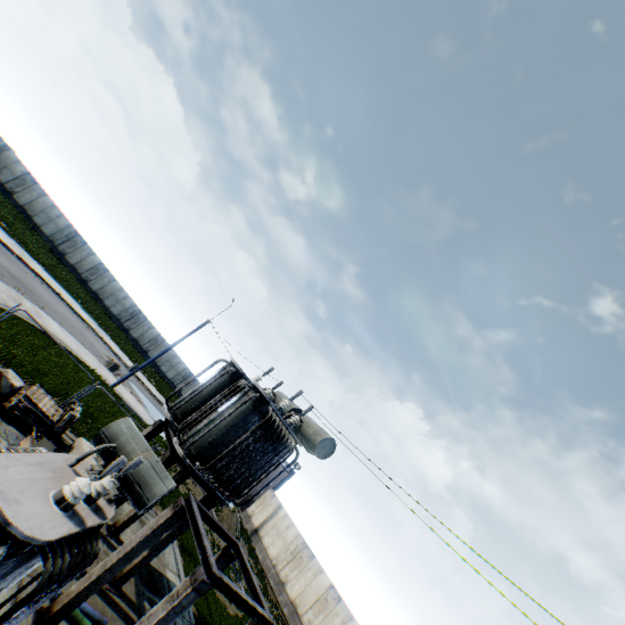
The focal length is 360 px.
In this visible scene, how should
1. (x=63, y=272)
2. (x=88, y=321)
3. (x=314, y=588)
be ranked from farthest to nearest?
(x=63, y=272), (x=88, y=321), (x=314, y=588)

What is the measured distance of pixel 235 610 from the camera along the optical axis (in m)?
17.2

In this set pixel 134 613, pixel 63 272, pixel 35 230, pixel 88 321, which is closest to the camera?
pixel 134 613

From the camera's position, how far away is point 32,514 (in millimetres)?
4660

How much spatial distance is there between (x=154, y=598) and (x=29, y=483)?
31.9 feet

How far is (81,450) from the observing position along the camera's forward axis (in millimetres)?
12502

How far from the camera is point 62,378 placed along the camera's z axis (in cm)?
1723

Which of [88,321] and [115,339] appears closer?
[88,321]

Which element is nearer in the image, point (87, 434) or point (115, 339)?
point (87, 434)

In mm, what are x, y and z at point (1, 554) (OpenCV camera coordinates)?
(-3615, 2827, 4154)

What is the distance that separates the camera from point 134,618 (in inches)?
397

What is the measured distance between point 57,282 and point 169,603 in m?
33.2

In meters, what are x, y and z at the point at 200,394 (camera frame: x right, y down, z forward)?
(-3.85, 2.85, 12.45)

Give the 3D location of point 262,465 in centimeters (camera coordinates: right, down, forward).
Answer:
(-156, 474, 1108)

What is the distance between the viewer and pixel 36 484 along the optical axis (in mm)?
5160

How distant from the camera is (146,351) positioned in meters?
47.9

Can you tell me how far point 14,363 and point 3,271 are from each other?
37.5ft

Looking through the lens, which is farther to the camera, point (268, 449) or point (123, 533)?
point (123, 533)

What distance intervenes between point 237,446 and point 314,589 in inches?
799

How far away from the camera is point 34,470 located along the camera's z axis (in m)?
5.34

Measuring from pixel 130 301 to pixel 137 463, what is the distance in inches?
1756

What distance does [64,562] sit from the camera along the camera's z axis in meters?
4.92

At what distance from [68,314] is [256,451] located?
25744 millimetres
